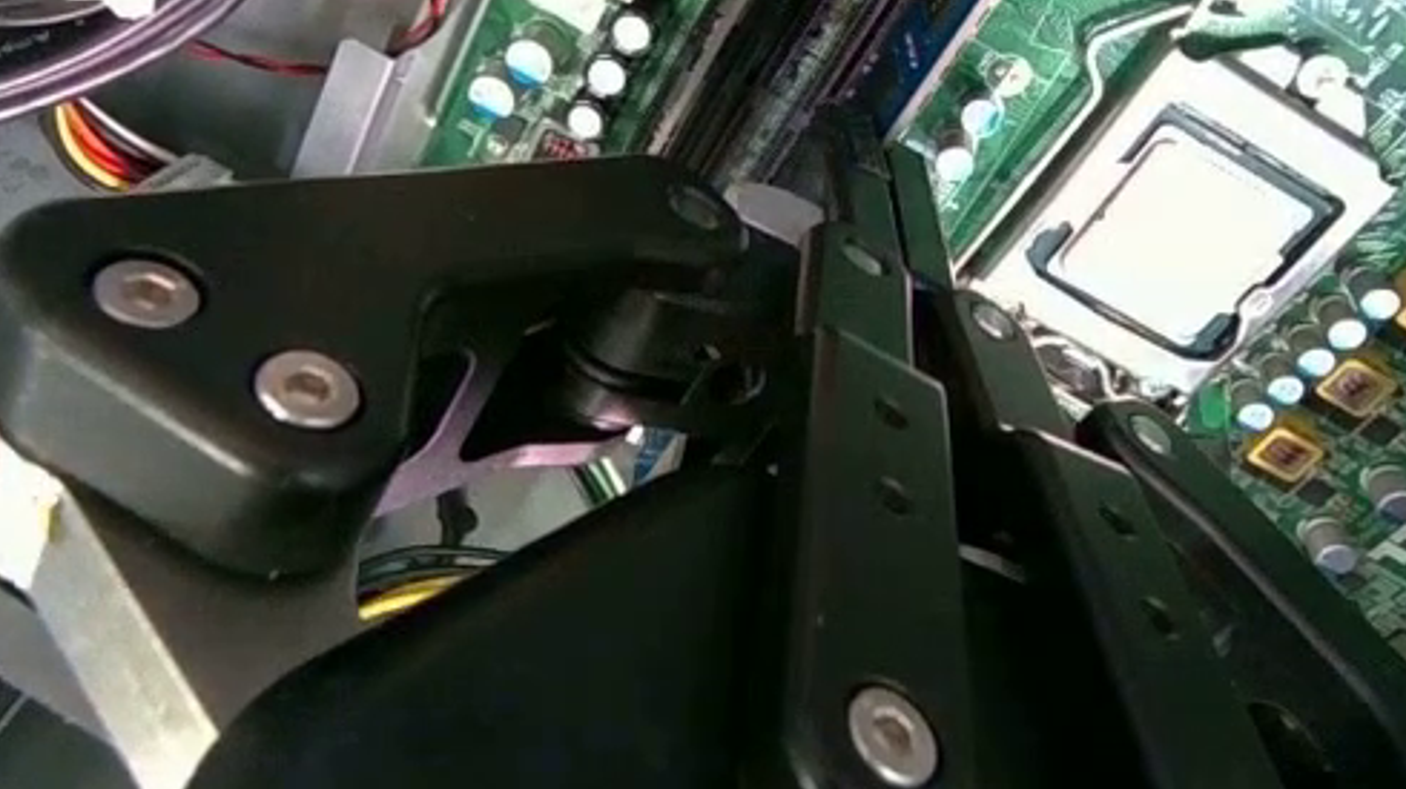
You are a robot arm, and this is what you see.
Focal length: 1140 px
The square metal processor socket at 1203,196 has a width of 5.4 centimeters.
